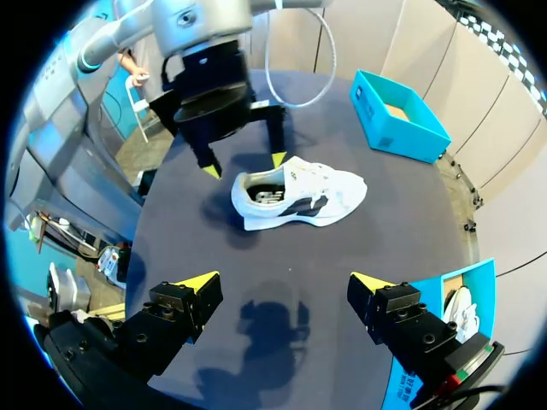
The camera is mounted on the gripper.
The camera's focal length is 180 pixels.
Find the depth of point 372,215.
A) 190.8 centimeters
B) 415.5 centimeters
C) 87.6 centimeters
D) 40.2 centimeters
D)
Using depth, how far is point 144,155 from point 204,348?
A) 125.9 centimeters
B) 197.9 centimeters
B)
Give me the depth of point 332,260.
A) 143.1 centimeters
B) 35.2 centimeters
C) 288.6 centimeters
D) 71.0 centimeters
B)
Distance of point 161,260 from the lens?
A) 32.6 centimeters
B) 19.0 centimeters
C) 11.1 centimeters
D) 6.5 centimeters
A)
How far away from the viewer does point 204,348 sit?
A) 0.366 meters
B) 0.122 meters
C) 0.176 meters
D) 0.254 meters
D)
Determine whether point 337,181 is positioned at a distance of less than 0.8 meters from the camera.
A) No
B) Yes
B)
